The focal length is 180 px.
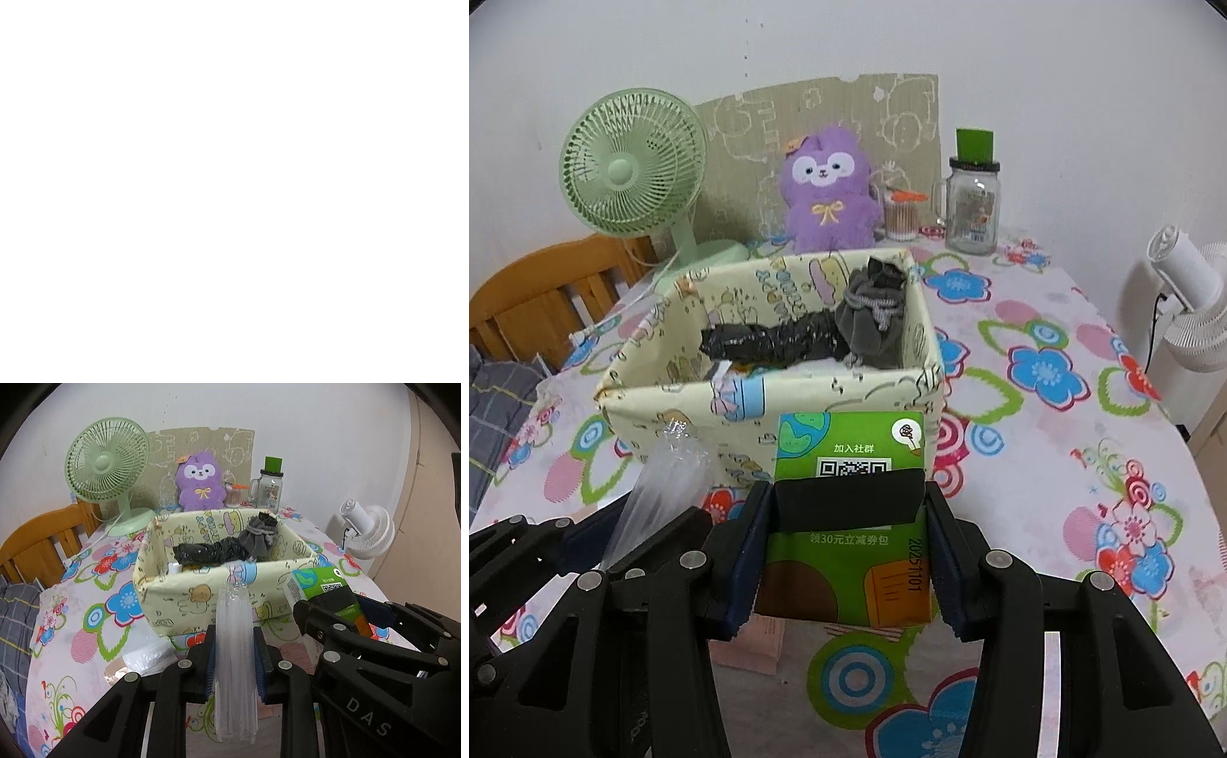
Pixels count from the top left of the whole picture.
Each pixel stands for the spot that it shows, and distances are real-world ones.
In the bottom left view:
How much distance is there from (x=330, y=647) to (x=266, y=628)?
0.514 ft

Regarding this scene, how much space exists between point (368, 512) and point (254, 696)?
0.906 meters

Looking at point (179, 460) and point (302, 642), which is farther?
point (179, 460)

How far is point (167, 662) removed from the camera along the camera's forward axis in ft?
0.582

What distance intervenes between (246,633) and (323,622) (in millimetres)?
48

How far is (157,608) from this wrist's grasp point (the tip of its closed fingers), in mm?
77

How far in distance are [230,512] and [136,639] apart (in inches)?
9.19

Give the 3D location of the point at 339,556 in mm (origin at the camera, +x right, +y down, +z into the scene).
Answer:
(262, -69, 375)

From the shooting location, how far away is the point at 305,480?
0.592 m

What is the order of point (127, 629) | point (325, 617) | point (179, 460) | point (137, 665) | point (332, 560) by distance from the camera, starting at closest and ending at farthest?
point (325, 617), point (137, 665), point (127, 629), point (332, 560), point (179, 460)

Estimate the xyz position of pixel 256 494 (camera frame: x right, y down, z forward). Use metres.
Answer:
(0.076, -0.286, 0.510)

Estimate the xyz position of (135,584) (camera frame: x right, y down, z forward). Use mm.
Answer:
(-82, 0, 135)

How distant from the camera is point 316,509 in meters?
0.700

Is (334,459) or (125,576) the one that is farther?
(334,459)

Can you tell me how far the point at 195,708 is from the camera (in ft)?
0.485

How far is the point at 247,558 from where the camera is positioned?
0.266 metres

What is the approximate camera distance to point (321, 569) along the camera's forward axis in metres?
0.135

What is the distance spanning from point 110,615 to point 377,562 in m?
1.479

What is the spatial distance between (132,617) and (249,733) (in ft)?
0.722

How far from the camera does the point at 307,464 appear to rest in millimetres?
547

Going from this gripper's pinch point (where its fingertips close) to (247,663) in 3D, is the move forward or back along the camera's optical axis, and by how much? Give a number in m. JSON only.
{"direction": "back", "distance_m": 0.037}

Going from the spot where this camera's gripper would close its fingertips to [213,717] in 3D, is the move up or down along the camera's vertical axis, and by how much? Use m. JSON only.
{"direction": "down", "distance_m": 0.100}

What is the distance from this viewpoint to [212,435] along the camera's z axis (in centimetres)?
42.0

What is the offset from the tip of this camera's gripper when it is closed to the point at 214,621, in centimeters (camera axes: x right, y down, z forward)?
(-2.0, 0.8, 6.9)

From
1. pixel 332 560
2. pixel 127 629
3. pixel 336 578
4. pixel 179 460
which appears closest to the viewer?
pixel 336 578

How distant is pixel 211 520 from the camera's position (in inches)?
10.52
